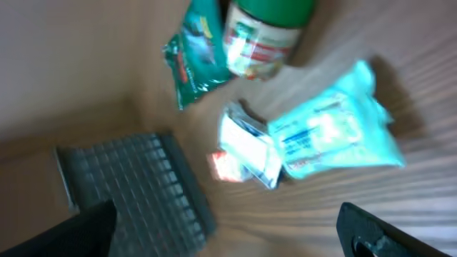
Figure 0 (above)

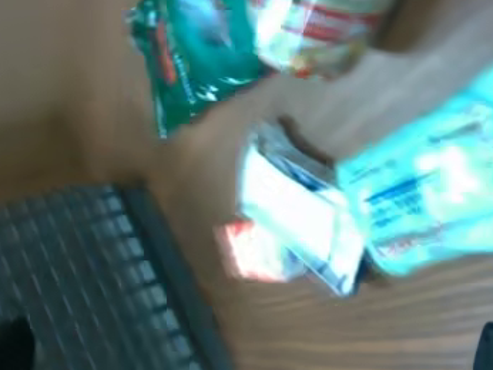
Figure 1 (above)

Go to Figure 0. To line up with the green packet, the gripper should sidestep right.
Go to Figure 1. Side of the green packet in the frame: right.
